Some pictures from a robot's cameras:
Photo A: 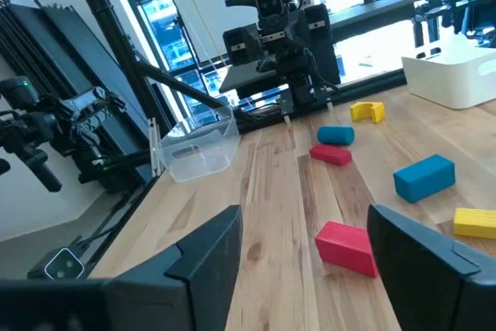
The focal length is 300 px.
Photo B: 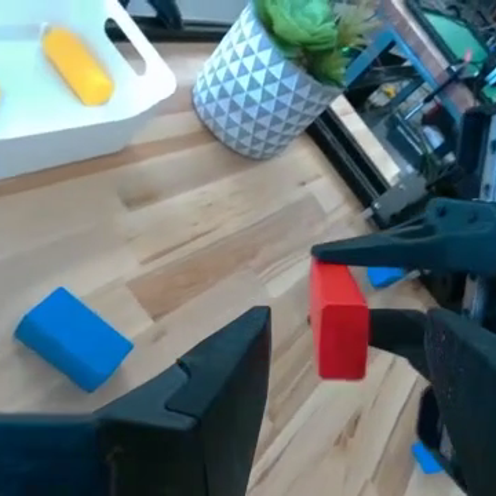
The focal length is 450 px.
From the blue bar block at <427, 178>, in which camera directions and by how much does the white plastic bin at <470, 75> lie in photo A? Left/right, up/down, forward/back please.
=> Right: 5.4 in, then up: 6.2 in, then forward: 5.4 in.
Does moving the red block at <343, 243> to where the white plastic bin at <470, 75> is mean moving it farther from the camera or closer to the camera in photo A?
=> Farther.
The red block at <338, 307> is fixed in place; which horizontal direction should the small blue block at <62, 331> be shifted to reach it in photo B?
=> Right.
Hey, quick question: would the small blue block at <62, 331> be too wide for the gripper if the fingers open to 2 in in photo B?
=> No.
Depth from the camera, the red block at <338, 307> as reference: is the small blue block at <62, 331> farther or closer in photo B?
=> Farther.
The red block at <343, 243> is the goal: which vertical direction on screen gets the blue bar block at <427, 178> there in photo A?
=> Down.
